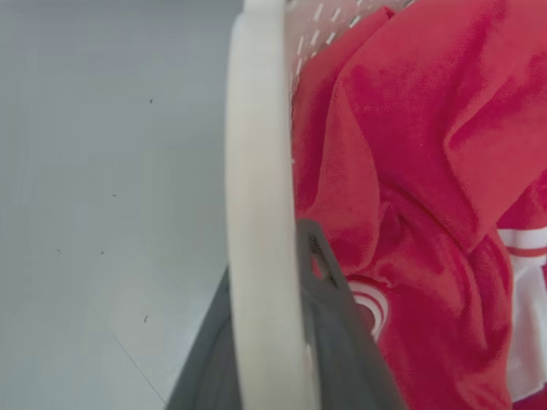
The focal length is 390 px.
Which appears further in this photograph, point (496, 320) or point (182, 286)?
point (182, 286)

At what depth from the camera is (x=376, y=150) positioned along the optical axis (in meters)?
0.142

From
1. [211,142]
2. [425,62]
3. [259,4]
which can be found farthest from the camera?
[211,142]

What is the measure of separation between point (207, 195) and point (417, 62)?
0.128 meters

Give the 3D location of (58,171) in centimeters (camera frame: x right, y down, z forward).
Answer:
(-11.8, -1.9, 21.2)

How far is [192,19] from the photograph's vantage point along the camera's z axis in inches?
8.25

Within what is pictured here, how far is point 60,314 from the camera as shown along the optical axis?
0.699 feet

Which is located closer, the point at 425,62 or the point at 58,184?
the point at 425,62

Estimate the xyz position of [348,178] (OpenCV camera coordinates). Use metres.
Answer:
(0.025, -0.009, 0.129)

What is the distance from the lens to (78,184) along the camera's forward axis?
0.696 feet

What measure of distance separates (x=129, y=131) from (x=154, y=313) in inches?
3.94

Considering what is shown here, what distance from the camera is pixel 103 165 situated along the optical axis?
0.212 meters

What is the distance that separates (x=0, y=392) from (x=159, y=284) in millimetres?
102

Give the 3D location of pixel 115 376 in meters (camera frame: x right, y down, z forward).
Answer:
(-0.084, 0.091, 0.214)

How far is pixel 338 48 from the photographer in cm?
13.7

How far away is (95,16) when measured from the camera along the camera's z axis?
0.209 metres

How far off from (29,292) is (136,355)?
6.7 cm

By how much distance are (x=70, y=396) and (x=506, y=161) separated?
23.7 centimetres

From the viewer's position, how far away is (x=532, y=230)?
0.147m

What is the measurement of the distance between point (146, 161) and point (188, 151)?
0.023 meters

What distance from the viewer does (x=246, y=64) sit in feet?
0.209

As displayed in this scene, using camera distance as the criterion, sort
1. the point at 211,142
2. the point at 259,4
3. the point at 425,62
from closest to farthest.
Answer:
1. the point at 259,4
2. the point at 425,62
3. the point at 211,142
